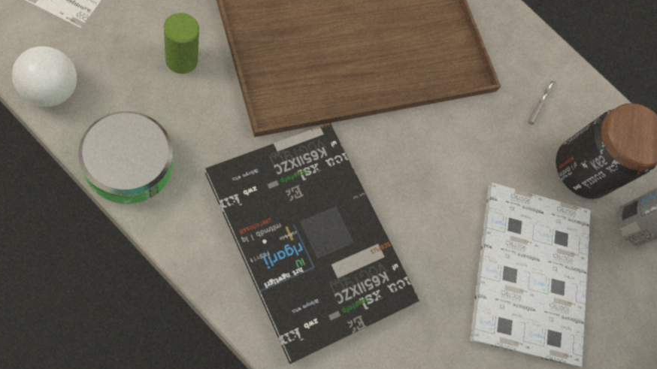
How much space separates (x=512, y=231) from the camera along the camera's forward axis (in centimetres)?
69.3

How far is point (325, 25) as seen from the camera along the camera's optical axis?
739 millimetres

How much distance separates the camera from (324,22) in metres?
0.740

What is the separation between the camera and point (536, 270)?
68.3 cm

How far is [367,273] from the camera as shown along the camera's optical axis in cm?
63.9

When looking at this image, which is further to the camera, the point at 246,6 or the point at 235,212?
the point at 246,6

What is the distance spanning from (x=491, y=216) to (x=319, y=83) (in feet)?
0.766

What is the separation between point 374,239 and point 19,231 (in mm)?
838

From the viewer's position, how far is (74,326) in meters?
1.179

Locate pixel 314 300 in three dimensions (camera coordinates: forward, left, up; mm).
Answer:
(619, 13, -110)

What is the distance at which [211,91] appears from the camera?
686mm

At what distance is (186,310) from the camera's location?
4.033 feet

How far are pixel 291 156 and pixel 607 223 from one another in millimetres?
363

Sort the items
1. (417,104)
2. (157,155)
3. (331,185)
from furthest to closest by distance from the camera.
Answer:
(417,104), (331,185), (157,155)

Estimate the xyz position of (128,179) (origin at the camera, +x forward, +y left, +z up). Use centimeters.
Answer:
(60.1, 18.4, 0.5)

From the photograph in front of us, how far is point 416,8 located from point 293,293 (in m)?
0.373

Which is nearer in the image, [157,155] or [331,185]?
[157,155]

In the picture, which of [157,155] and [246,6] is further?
[246,6]

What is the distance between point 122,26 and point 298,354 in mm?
385

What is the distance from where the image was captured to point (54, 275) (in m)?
1.202

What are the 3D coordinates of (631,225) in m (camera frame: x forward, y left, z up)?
(0.706, -0.327, -0.045)

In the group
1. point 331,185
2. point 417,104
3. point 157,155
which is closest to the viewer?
point 157,155

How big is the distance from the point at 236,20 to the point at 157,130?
0.171m
